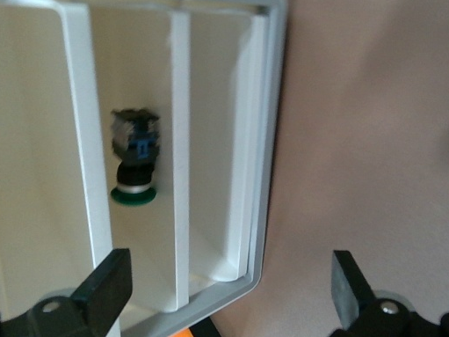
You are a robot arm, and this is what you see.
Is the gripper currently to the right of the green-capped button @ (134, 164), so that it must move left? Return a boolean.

True

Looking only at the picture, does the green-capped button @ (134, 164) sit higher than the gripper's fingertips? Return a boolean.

True

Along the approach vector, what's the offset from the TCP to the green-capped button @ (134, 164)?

About 11.9cm

